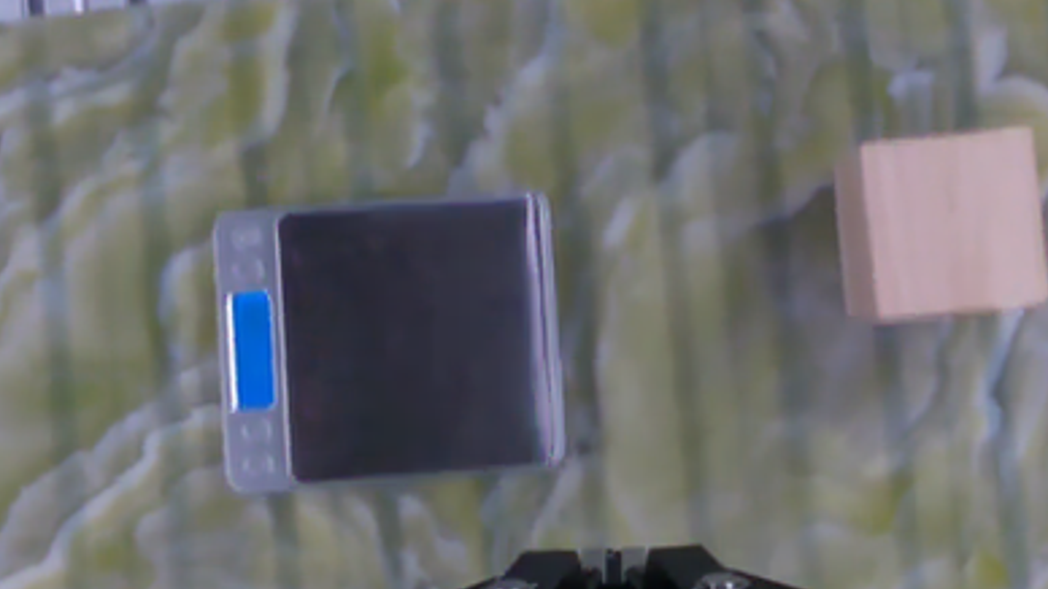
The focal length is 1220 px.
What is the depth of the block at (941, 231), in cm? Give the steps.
Real size ≈ 6.1 cm
Opposite edges: (932, 138), (949, 315)
Size in the image = sqrt((949 - 932)^2 + (315 - 138)^2) = 178 px
Distance = focal length * real size / size in the image = 1220 * 6.1 / 178 = 41.8 cm
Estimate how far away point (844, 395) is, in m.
0.47
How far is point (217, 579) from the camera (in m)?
0.45
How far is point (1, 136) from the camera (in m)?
0.46
